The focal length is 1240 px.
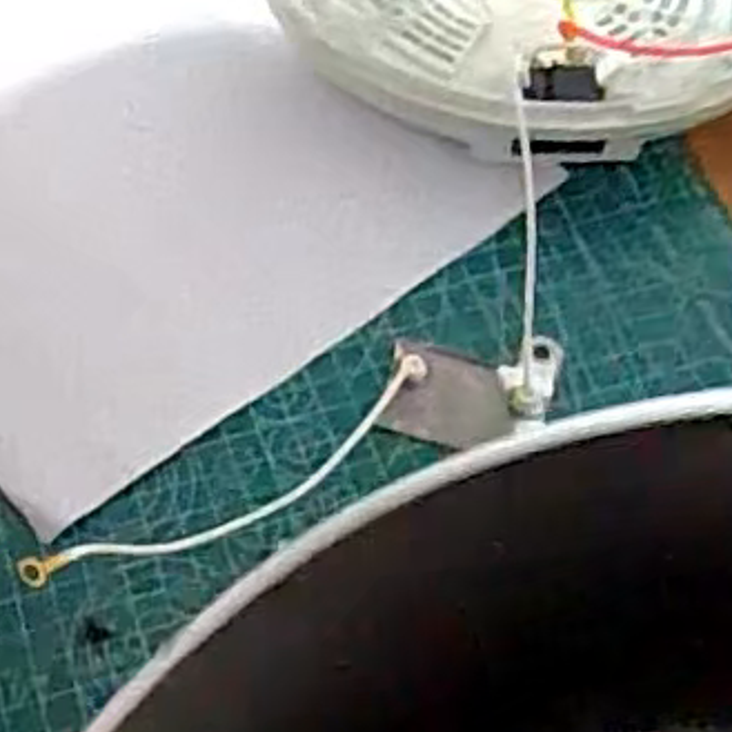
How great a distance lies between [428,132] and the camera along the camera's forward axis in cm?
42.3

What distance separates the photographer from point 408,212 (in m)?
0.43

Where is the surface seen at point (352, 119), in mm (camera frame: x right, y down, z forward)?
(-5, -85, 428)

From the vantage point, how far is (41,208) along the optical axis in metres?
0.42

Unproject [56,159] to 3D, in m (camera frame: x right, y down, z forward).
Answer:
(-0.107, -0.072, 0.419)

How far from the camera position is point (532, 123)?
387mm

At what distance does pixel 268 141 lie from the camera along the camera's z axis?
1.400 ft

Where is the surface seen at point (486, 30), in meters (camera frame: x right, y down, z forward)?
(0.041, -0.118, 0.443)

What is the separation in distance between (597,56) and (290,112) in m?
0.10

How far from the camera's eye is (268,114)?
1.398 ft

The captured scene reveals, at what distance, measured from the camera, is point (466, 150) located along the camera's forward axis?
0.42 metres

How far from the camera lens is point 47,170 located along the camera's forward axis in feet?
1.37

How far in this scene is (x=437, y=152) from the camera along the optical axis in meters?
0.42
